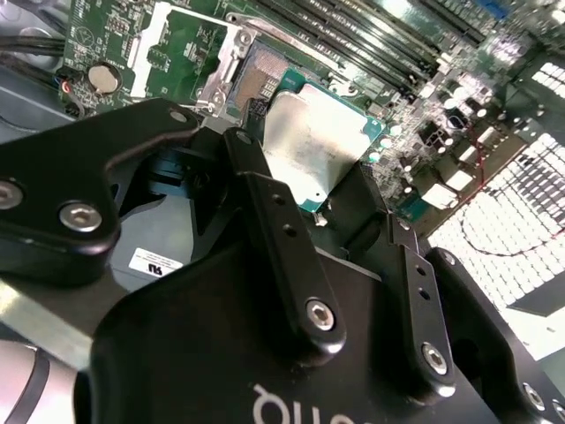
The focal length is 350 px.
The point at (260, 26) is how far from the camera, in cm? 22.7 centimetres.
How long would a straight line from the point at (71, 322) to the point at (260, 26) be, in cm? 21.9 centimetres.
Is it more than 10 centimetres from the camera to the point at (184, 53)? Yes.
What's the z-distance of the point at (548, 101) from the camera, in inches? 8.4 inches.
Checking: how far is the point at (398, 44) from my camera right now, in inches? 9.1 inches.
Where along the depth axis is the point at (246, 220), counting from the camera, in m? 0.088 metres.
